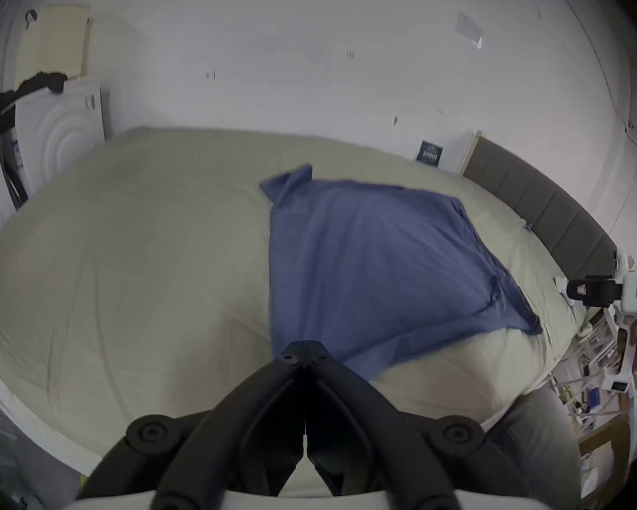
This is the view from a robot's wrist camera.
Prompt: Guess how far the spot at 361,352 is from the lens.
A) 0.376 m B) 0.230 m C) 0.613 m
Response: B) 0.230 m

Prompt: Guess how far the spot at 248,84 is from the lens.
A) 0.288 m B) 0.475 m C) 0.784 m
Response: C) 0.784 m

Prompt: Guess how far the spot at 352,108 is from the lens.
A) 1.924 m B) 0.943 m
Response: B) 0.943 m

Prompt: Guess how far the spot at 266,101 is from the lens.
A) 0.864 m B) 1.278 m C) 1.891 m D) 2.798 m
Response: A) 0.864 m

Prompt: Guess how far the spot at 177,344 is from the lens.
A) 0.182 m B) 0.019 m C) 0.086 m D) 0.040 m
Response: A) 0.182 m

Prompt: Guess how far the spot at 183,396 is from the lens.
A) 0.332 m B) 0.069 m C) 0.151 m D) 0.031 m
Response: C) 0.151 m

